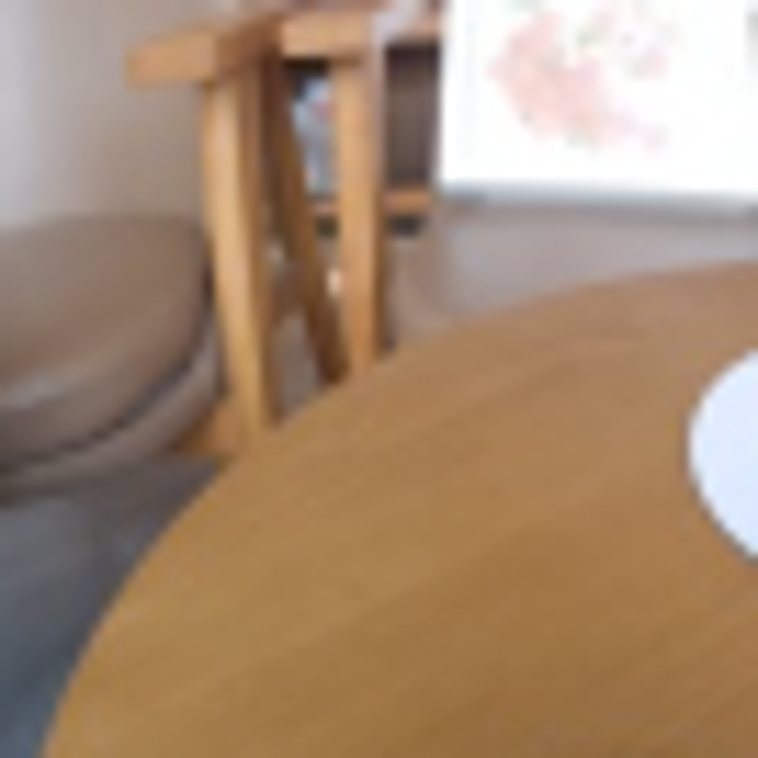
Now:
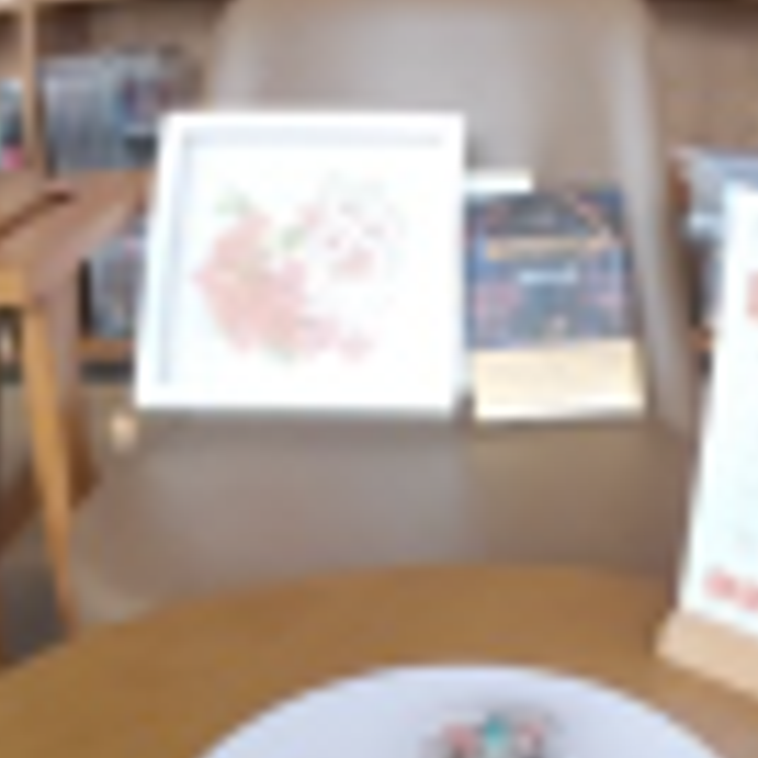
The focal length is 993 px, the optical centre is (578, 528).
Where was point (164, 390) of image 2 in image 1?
[467, 169]
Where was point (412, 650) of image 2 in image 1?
out of view
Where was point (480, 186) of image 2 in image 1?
out of view
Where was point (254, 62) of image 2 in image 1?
out of view
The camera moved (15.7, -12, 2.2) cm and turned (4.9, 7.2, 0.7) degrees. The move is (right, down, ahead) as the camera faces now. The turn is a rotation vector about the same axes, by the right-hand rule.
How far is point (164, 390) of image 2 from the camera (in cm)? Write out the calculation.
Same point in image 1: (467, 169)
Lens distortion: too large to triangulate
Depth by eye ≈ 82.2 cm
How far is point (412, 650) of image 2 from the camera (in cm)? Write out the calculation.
Same point in image 1: out of view, so can't triangulate
Depth by eye ≈ 45.6 cm
